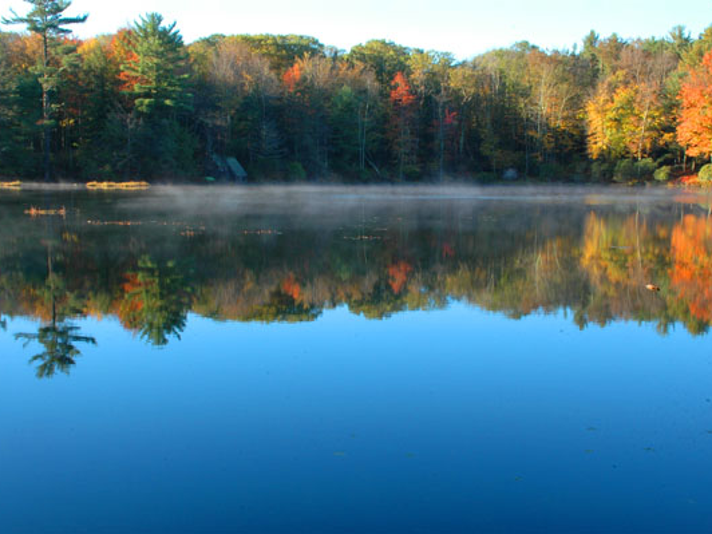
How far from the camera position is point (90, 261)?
1186cm

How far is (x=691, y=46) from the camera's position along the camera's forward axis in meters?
76.1

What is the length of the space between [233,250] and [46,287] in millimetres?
4331

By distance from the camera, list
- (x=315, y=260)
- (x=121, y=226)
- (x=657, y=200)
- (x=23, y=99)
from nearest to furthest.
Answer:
1. (x=315, y=260)
2. (x=121, y=226)
3. (x=657, y=200)
4. (x=23, y=99)

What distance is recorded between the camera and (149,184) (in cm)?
4457

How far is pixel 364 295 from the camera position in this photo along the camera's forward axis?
31.1 ft

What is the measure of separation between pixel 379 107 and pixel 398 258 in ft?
157

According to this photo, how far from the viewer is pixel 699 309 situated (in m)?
8.66

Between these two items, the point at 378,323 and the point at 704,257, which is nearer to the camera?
the point at 378,323

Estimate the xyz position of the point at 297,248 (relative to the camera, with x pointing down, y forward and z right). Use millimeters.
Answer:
(-367, 14014, -1139)

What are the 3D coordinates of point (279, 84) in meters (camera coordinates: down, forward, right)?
(-13.78, 54.22, -5.83)

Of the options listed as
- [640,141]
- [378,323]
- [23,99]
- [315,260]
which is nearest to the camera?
[378,323]

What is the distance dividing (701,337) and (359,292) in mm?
4221

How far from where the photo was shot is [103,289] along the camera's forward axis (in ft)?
31.2

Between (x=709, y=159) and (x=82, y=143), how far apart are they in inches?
1775

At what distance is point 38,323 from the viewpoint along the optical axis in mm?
7719

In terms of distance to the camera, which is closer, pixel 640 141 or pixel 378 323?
pixel 378 323

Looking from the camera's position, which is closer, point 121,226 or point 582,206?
point 121,226

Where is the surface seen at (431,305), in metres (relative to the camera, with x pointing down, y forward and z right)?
(0.48, 8.84, 0.93)

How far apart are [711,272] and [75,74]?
144 ft

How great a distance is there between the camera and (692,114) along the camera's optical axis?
47032 millimetres

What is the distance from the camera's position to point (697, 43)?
68.8 m

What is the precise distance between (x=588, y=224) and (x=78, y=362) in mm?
16619
